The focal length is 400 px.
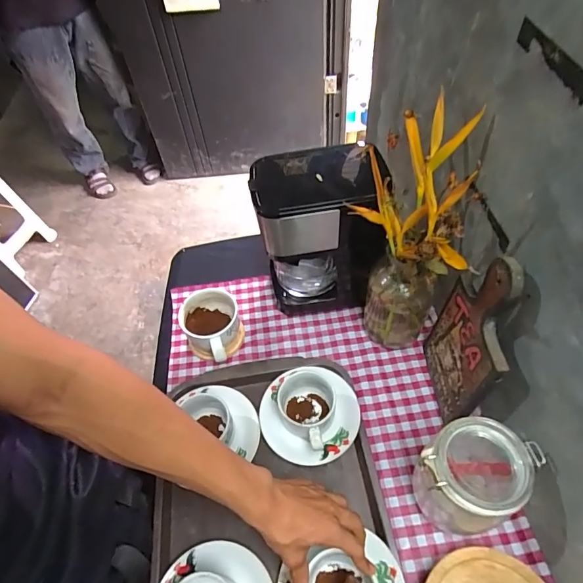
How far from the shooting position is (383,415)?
614mm

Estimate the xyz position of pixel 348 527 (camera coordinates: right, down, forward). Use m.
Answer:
(0.061, 0.254, 0.435)

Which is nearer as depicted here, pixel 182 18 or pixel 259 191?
pixel 259 191

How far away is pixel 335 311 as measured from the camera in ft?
2.387

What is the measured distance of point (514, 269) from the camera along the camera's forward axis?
16.03 inches

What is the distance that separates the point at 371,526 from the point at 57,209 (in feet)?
6.189

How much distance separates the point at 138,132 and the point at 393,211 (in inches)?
60.97

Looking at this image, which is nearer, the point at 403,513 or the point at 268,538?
the point at 268,538

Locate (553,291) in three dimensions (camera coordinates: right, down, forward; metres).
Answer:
(0.259, 0.000, 0.400)

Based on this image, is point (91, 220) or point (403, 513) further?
point (91, 220)

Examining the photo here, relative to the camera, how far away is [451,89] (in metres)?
0.530

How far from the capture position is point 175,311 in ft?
2.454

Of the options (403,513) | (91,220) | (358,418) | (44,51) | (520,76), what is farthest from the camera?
(91,220)

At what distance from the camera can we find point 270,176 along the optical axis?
1.952ft

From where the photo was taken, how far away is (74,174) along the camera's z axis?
1916 mm

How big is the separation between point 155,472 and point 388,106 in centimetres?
77.4

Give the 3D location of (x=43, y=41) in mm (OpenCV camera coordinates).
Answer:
(-788, -797, 1285)

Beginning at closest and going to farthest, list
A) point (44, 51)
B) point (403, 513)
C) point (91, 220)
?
point (403, 513) < point (44, 51) < point (91, 220)

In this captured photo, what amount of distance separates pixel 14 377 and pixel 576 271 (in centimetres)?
46.0

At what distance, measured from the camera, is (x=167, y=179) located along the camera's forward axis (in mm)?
1904

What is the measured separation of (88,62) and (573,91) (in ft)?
5.119

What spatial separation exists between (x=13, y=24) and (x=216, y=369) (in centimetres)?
132.3

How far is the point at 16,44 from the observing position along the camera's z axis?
4.192 feet
